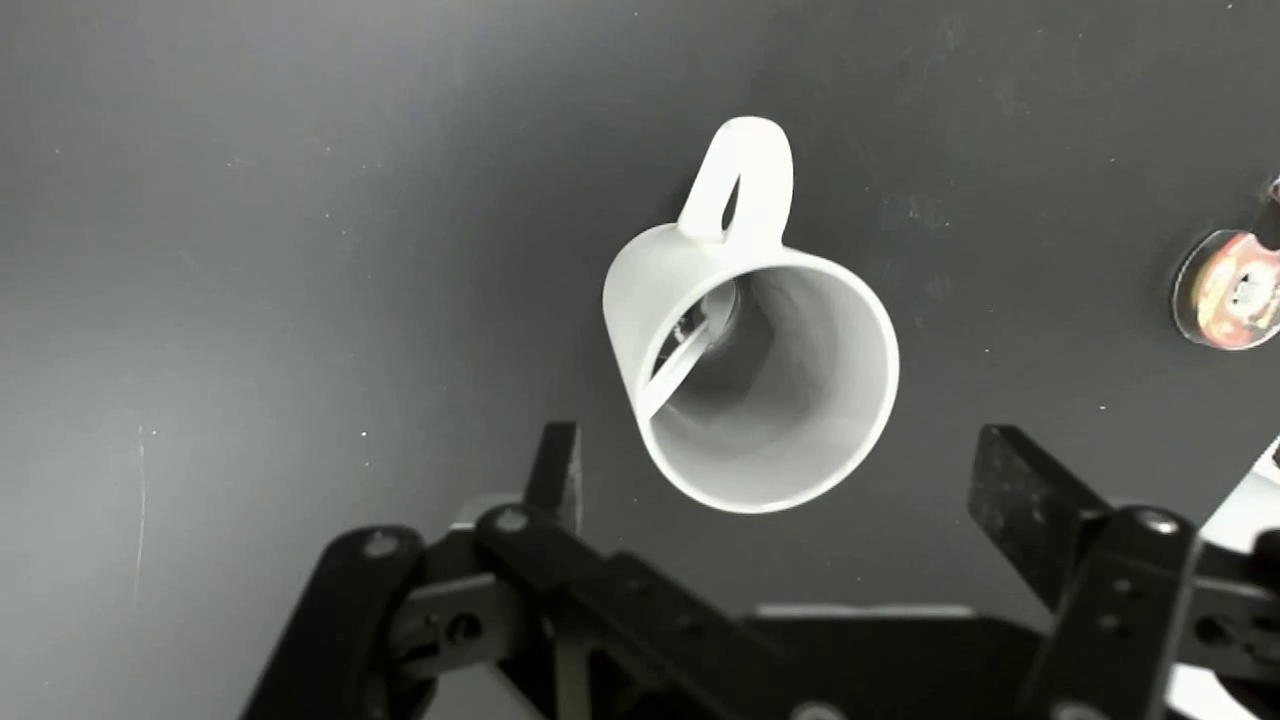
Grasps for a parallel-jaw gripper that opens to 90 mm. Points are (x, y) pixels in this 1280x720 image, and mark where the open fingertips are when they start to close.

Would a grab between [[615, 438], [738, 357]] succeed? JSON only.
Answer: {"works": true}

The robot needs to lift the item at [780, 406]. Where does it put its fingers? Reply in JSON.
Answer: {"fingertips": [[597, 346], [849, 263]]}

